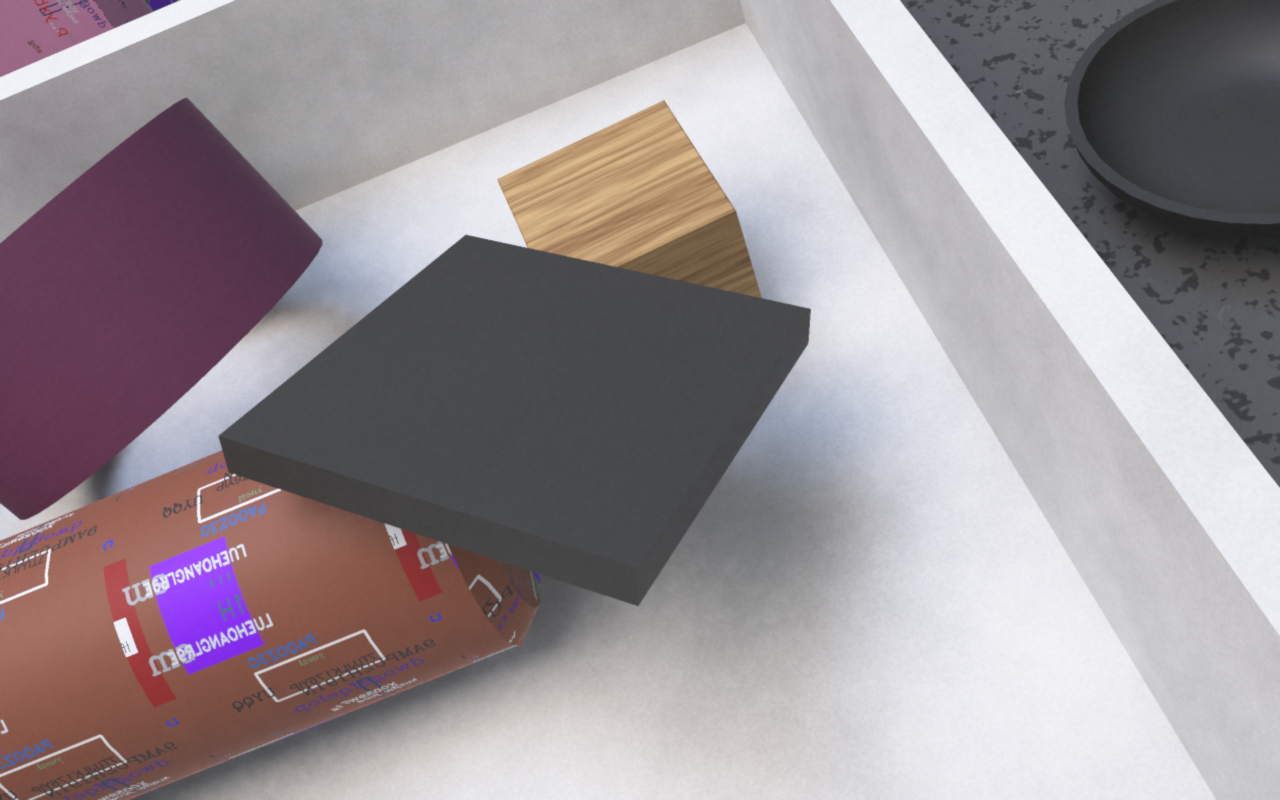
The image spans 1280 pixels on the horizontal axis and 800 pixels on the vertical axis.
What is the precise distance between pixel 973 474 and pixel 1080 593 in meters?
0.035

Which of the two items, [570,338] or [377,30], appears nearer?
[570,338]

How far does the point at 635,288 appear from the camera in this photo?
25.1 centimetres

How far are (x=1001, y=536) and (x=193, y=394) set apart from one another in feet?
0.753

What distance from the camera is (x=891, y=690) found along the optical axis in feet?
0.788

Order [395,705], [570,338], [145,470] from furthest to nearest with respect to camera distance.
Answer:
[145,470], [395,705], [570,338]

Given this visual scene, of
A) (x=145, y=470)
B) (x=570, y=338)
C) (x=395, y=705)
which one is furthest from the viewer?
(x=145, y=470)

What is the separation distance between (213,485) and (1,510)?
143 mm

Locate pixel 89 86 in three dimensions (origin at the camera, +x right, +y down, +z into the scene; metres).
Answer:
(-0.155, -0.088, 0.337)

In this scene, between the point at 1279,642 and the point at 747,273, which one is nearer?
the point at 1279,642

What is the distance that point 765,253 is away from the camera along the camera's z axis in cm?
31.9

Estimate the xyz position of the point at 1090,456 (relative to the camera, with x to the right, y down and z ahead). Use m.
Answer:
(0.077, 0.010, 0.205)

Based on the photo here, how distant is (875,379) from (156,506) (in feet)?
0.532

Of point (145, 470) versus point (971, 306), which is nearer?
point (971, 306)

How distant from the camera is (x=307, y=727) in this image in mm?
251

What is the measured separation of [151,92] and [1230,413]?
29.6cm

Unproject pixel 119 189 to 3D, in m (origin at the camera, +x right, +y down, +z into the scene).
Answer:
(-0.114, -0.046, 0.261)

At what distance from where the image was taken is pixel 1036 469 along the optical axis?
24.4 centimetres

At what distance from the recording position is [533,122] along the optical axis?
379 mm

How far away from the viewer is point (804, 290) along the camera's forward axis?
12.11 inches

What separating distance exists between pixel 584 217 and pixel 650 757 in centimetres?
12.1

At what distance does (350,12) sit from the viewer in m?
0.341

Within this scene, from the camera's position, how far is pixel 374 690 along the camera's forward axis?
0.242 m
